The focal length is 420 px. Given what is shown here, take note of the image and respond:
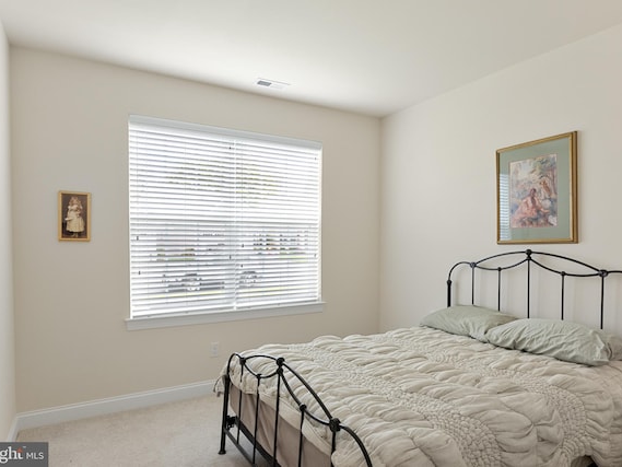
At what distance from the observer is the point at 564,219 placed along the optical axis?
2.86m

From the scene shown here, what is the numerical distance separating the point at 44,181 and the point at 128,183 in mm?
554

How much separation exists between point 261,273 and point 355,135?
178 cm

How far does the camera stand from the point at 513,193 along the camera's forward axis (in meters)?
3.21

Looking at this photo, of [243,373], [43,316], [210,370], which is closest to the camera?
[243,373]

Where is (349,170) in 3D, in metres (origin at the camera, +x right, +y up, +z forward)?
(0.40, 0.67, 4.42)

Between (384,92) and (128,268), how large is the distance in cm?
265

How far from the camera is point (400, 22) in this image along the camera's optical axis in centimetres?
261

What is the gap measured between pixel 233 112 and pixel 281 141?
0.53m

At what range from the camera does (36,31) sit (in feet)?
9.15

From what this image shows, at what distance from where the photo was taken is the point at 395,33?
2.74 metres

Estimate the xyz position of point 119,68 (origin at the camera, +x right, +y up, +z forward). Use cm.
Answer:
(-149, 129, 333)

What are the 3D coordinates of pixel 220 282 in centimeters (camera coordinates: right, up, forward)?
(-80, -43, 375)

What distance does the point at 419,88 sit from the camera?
3694mm

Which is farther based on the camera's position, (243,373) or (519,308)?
(519,308)

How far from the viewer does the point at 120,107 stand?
3.34 metres

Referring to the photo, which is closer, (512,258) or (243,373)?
(243,373)

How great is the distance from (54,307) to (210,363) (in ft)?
4.24

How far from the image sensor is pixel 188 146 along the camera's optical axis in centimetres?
362

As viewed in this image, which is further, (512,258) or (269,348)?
(512,258)

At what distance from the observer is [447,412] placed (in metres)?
1.70

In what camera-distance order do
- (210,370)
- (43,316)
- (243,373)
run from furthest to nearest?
(210,370), (43,316), (243,373)

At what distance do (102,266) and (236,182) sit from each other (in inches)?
51.0
